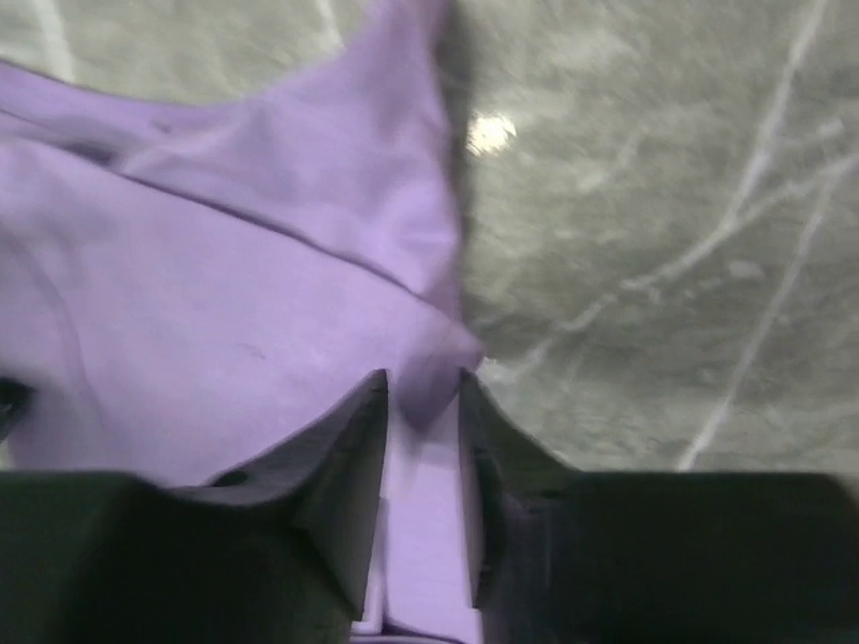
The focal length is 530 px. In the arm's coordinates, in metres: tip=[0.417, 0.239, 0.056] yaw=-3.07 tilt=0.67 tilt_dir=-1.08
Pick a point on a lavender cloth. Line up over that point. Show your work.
Lavender cloth: at (212, 264)
Going straight down, the gripper lands at: (446, 359)
Offset right in the image ≈ -0.083 m
Offset up in the image ≈ 0.028 m
Image right, in the arm's axes = (cos(yaw), sin(yaw)) = (cos(-3.07), sin(-3.07)) = (-0.997, -0.072)
Image up, in the arm's axes = (-sin(yaw), cos(yaw)) = (0.072, -0.997)
Move = offset right × image right + offset up × image up = -0.083 × (-0.997, -0.072) + 0.028 × (0.072, -0.997) = (0.085, -0.022) m
Goal = tip + move = (0.417, 0.239) + (0.085, -0.022) = (0.502, 0.217) m
Distance to move = √(0.085² + (-0.022)²) = 0.088 m
Lined up to begin with (within 0.02 m)? 0.088 ≥ 0.02, so no
